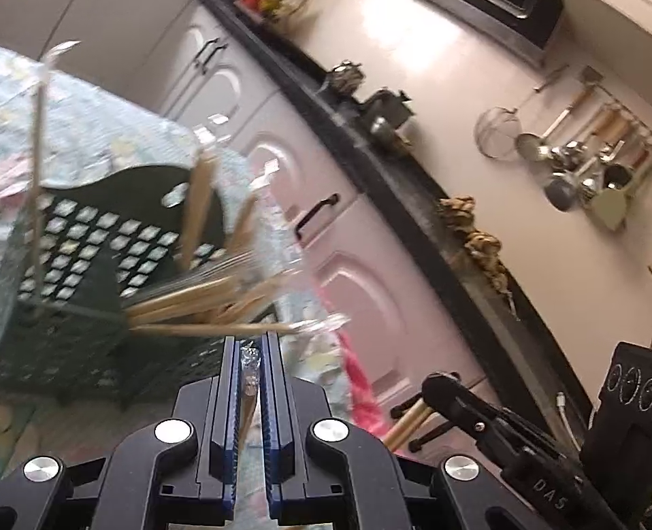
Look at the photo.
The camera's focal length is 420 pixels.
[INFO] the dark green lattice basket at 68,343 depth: 0.187 metres
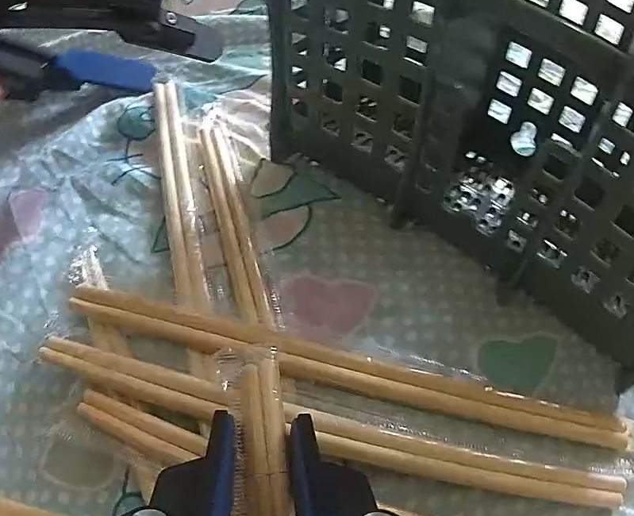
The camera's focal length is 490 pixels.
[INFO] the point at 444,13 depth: 0.128 metres
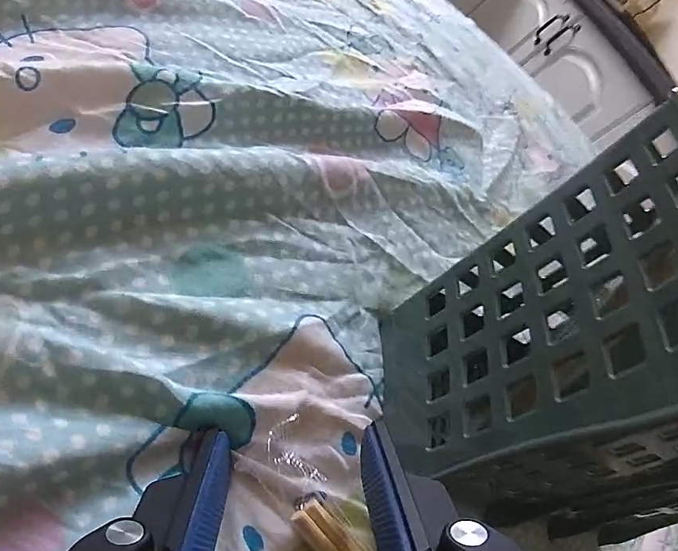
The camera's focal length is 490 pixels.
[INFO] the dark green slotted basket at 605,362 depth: 0.091 metres
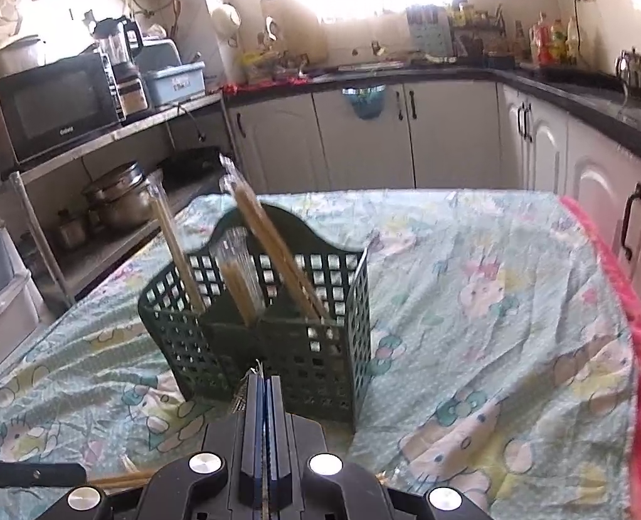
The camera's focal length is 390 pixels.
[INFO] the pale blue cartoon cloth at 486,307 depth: 0.381 metres
